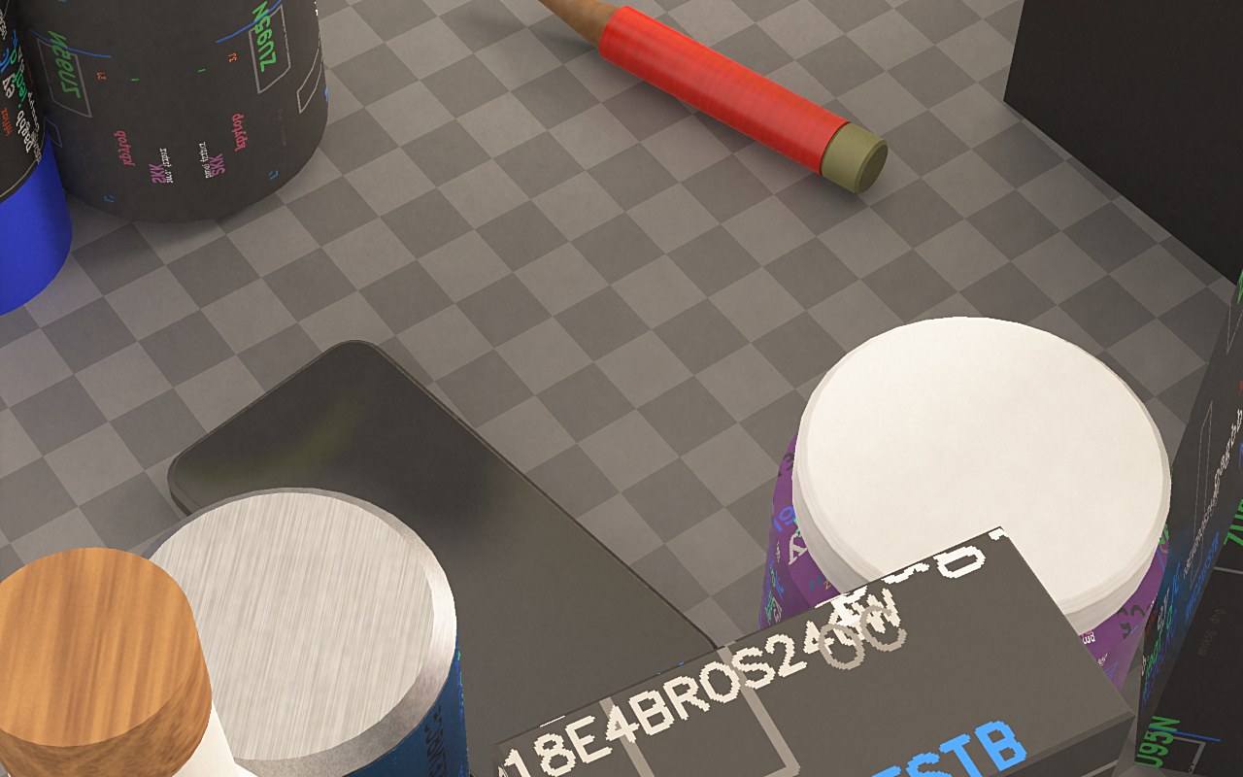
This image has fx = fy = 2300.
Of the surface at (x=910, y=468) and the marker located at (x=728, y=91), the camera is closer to the surface at (x=910, y=468).
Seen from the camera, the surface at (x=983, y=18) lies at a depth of 70.3cm.
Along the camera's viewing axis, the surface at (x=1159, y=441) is 44.5cm out.
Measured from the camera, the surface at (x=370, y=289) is 63.5cm away.
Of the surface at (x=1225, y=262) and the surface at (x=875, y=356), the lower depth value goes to the surface at (x=875, y=356).
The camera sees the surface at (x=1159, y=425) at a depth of 61.1cm.
